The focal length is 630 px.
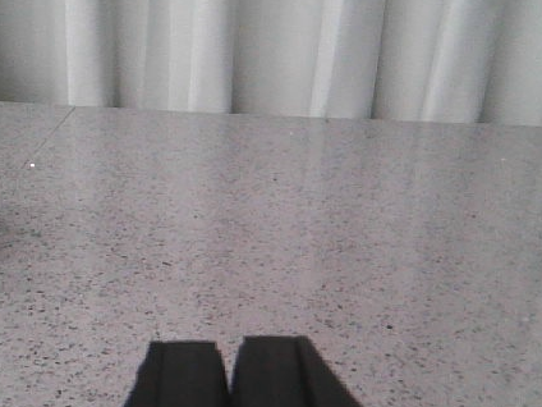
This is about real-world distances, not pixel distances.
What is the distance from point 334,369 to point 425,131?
0.44m

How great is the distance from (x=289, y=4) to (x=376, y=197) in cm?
29.7

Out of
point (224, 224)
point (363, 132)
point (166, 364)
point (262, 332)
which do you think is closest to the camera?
point (166, 364)

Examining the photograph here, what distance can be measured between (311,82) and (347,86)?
4.0cm

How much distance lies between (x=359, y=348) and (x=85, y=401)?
0.415 feet

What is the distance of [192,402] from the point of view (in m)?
0.09

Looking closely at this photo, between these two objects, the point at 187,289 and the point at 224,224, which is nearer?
the point at 187,289

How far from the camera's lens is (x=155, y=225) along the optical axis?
0.40 metres

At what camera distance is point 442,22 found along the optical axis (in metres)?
0.69

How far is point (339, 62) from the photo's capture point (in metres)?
0.69

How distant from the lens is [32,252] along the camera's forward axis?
353 millimetres

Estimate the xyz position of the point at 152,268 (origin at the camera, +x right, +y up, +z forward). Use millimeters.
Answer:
(-67, -36, 350)

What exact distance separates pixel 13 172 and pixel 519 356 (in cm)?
36.6

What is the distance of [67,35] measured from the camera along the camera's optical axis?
651mm

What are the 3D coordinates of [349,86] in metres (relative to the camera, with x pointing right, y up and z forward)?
(0.086, 0.128, 0.707)

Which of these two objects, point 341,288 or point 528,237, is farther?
point 528,237

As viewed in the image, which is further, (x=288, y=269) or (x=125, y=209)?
(x=125, y=209)

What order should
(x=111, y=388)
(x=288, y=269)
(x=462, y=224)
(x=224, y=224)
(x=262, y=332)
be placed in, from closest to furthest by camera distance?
(x=111, y=388), (x=262, y=332), (x=288, y=269), (x=224, y=224), (x=462, y=224)

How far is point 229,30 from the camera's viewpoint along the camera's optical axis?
67.3cm

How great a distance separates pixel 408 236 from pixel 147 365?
338 millimetres

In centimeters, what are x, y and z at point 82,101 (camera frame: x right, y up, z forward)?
(-20.6, 11.1, 67.6)

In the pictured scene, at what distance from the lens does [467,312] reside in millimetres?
335

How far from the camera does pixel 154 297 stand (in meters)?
0.32
